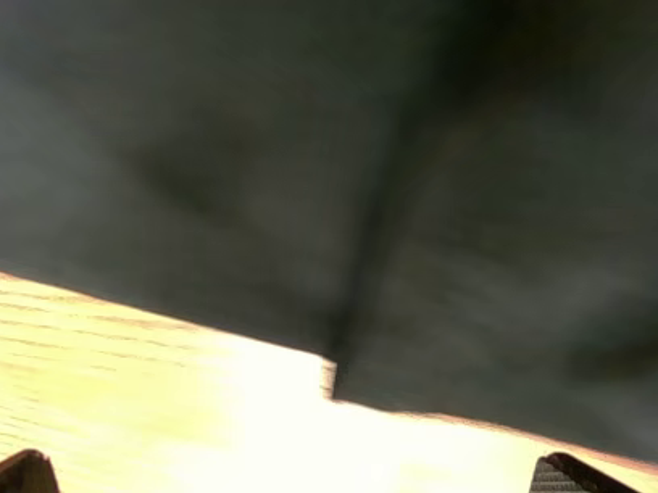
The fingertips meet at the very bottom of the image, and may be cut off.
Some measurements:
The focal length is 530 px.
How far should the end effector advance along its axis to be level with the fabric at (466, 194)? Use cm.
3.1 centimetres.

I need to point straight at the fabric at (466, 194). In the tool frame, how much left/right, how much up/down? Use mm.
35 millimetres right and 45 millimetres up.

